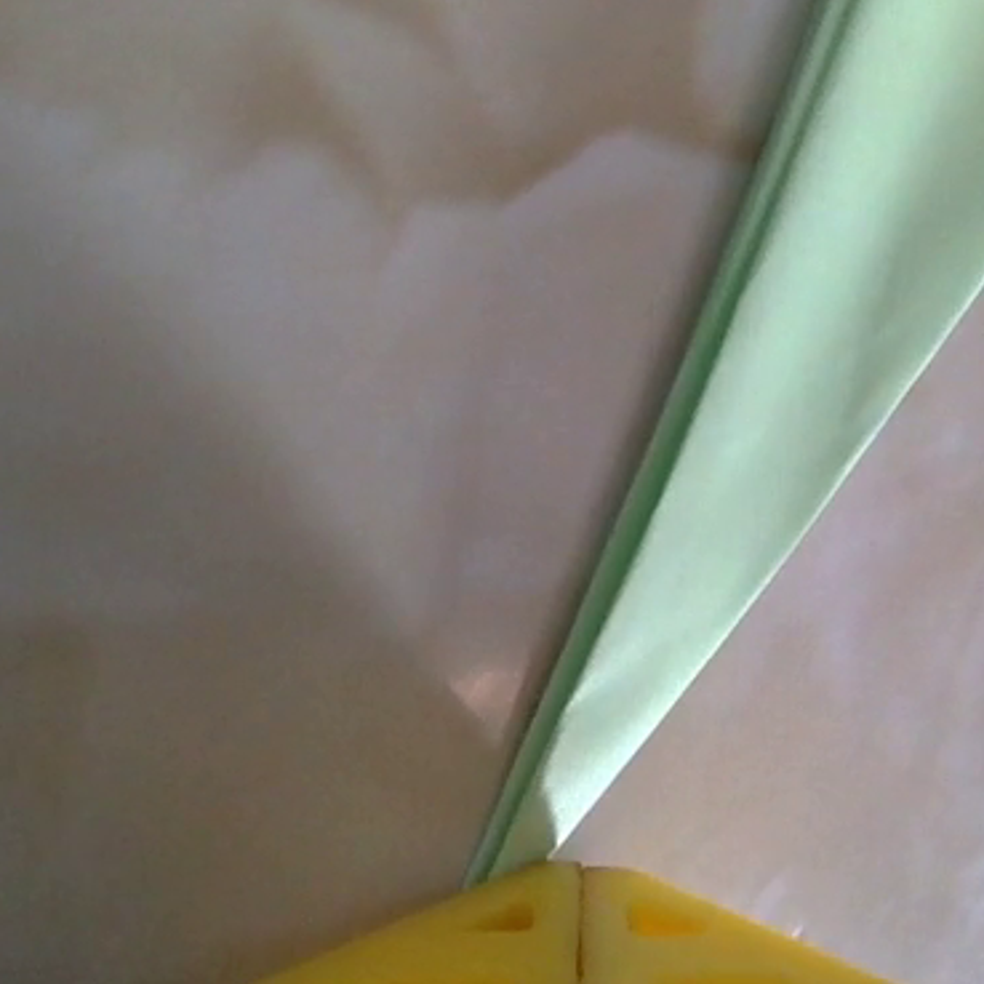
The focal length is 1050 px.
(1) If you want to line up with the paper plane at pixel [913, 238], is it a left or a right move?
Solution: right
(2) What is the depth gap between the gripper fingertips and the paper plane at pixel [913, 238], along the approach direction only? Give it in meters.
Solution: approximately 0.033 m
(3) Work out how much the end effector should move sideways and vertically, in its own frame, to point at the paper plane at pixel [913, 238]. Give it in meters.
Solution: right by 0.031 m and up by 0.054 m
